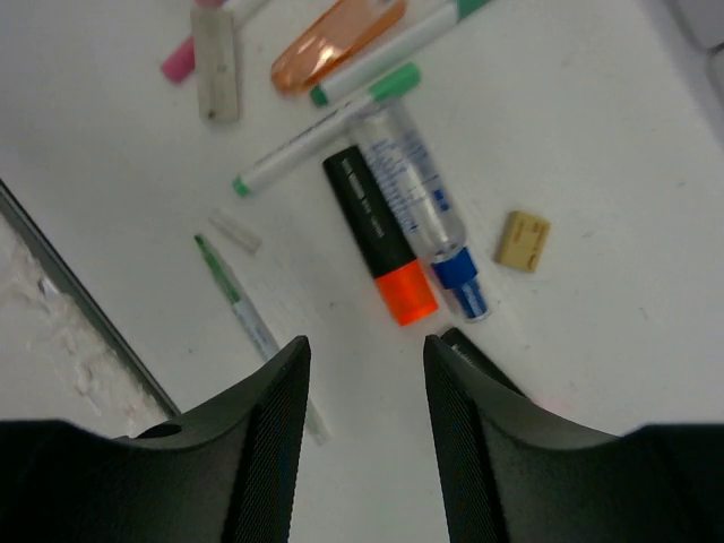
What forward advance puts the fingertips level with the orange-ended highlighter? Report lengths in cm.
Approximately 9 cm
